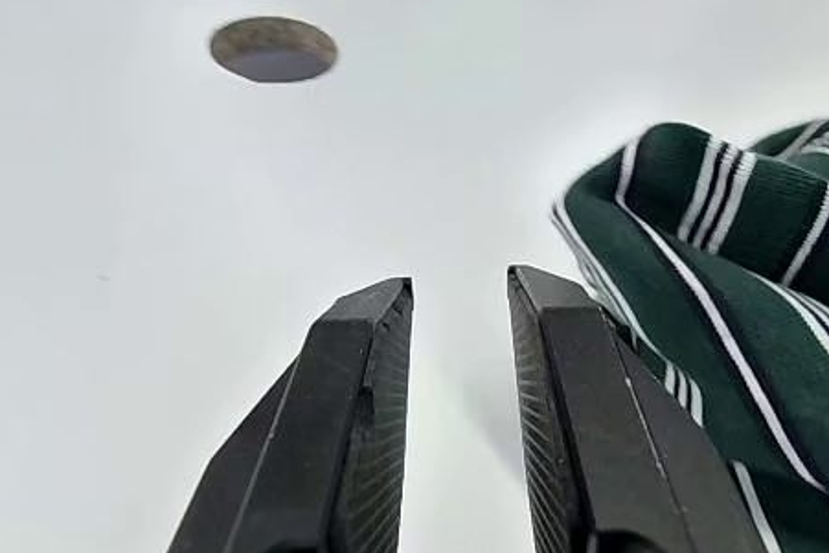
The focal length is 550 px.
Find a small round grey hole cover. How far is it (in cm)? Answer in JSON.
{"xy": [272, 48], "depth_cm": 28.4}
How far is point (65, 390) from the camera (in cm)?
16.0
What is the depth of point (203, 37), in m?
0.277
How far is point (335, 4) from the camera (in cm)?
31.5
